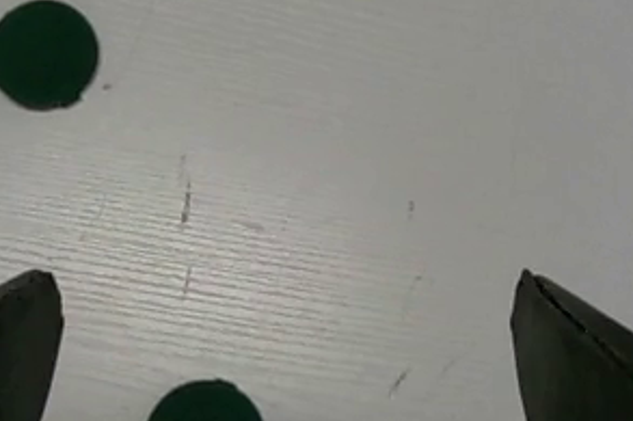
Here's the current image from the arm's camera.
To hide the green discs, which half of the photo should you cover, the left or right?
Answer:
left
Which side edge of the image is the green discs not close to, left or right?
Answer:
right
